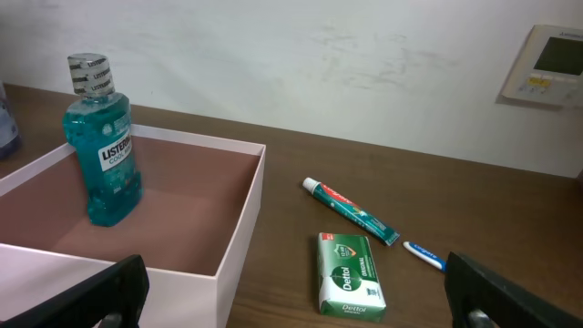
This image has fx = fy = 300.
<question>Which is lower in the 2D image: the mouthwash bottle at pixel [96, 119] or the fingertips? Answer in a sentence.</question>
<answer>In the 2D image, the fingertips appear lower than the mouthwash bottle at pixel [96, 119].</answer>
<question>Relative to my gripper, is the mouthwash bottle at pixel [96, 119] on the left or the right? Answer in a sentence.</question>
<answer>With the gripper as reference, the mouthwash bottle at pixel [96, 119] sits to the left.</answer>
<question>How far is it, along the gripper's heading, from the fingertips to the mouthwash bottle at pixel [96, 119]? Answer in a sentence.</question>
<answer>Moving straight along its axis, the tool tip reaches the level of the mouthwash bottle at pixel [96, 119] after 185 millimetres.</answer>
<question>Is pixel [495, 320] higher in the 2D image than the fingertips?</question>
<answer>No.</answer>
